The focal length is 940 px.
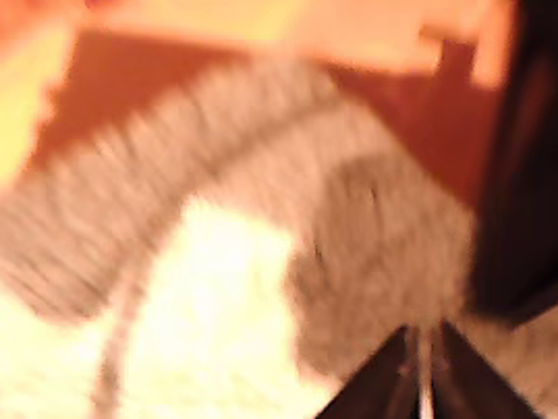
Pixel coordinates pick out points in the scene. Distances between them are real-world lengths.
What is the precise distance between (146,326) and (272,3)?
0.083m

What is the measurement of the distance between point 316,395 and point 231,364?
0.018 metres

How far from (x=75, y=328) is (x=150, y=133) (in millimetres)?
44

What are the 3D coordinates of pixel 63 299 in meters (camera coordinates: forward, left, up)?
(0.184, 0.040, -0.017)

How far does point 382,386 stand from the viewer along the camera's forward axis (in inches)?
4.37

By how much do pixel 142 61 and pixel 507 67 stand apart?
8.7 centimetres

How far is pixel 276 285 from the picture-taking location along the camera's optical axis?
0.192 m

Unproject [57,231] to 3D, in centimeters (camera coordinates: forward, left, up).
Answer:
(19.0, 4.2, -0.4)

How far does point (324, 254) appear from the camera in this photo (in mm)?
196

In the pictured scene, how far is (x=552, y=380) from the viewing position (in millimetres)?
194

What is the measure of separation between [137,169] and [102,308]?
0.030 meters

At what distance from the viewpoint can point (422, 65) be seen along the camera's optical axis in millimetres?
221

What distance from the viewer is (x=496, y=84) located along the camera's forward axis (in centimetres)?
22.2

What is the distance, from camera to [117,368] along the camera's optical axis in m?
0.180

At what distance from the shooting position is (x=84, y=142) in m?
0.198

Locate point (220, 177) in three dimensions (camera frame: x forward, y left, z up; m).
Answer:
(0.200, 0.012, 0.007)

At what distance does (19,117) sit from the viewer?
198 mm

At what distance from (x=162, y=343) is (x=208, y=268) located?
0.68 inches
